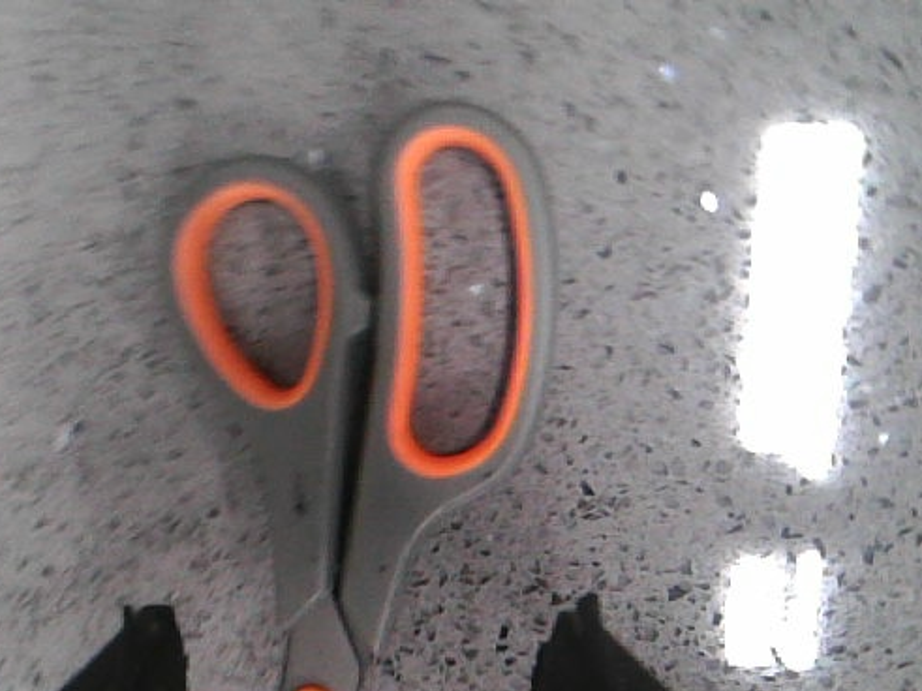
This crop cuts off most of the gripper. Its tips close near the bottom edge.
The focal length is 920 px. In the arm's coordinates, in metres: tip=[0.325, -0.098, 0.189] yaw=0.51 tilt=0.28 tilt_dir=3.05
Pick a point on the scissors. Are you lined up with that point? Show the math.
Scissors: pixel (353, 483)
Spot straight below the gripper: (434, 524)
Offset right in the picture ≈ -0.016 m
Offset up in the picture ≈ 0.006 m
Picture right, in the arm's axes = (cos(yaw), sin(yaw)) = (cos(0.51), sin(0.51)) = (0.873, 0.488)
Picture up, in the arm's axes = (-sin(yaw), cos(yaw)) = (-0.488, 0.873)
Move = offset right * picture right + offset up * picture up = -0.016 * (0.873, 0.488) + 0.006 * (-0.488, 0.873) = (-0.017, -0.003) m
New position = tip + move = (0.325, -0.098) + (-0.017, -0.003) = (0.308, -0.101) m
Length of the move = sqrt((-0.017)^2 + (-0.003)^2) = 0.017 m
Lined up (within 0.02 m)? 0.017 < 0.02, so yes
